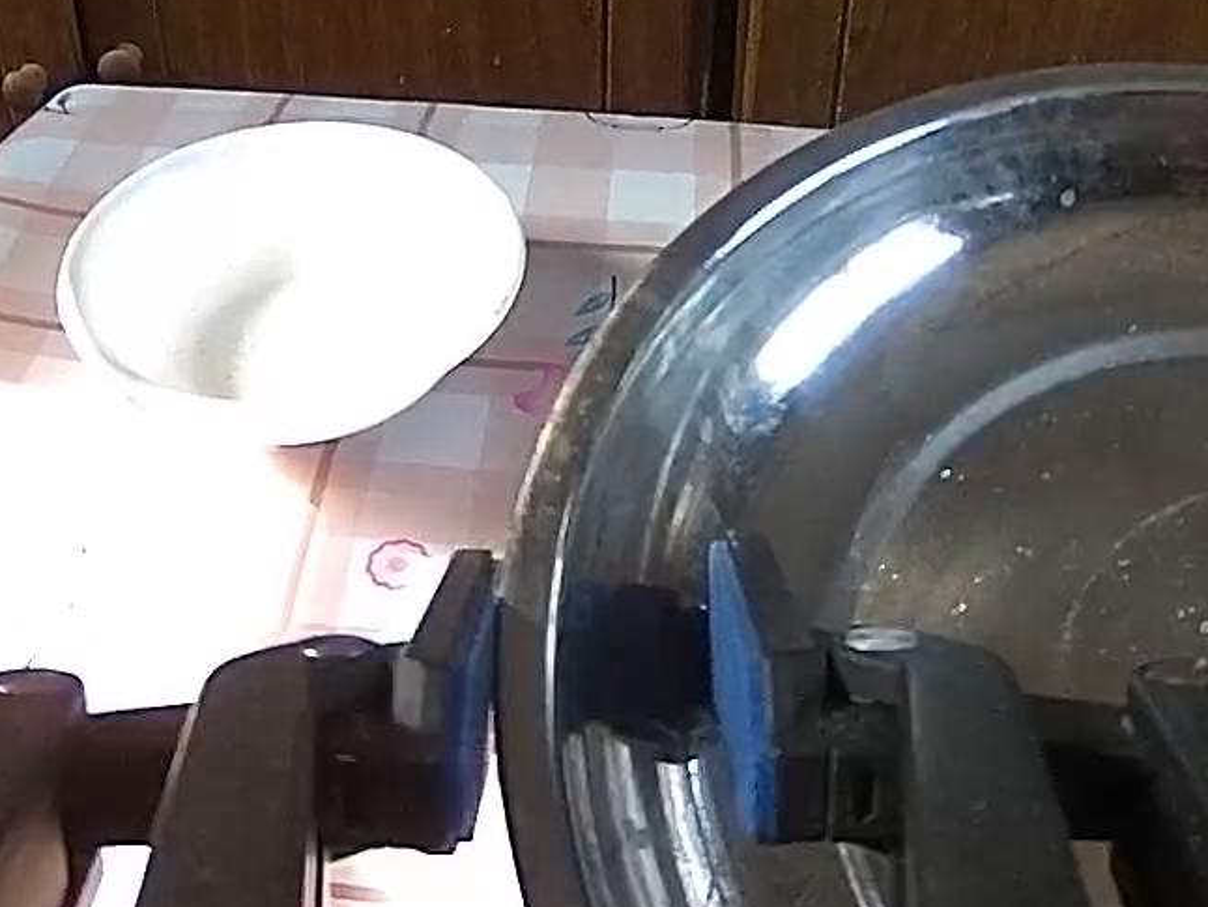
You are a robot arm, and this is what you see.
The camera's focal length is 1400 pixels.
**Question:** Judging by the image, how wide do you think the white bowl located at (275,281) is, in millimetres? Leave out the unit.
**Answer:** 152

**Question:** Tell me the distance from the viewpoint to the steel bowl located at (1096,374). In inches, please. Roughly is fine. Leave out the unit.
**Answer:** 8

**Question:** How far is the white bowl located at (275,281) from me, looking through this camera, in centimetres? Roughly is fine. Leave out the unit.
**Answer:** 50

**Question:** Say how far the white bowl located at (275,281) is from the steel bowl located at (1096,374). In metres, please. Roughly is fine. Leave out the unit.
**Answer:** 0.35

